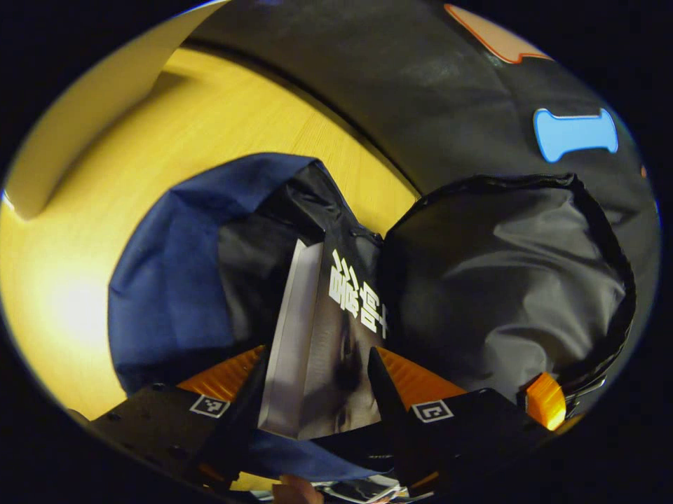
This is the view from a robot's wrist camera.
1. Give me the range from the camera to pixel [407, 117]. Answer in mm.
Approx. 330 mm.
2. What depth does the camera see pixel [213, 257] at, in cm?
Approx. 16.7 cm.
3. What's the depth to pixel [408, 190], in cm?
Approx. 55.0 cm.
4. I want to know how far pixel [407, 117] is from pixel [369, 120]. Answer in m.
Approx. 0.075 m.
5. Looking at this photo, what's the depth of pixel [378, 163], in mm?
Approx. 468 mm.
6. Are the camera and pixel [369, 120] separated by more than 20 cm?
Yep.
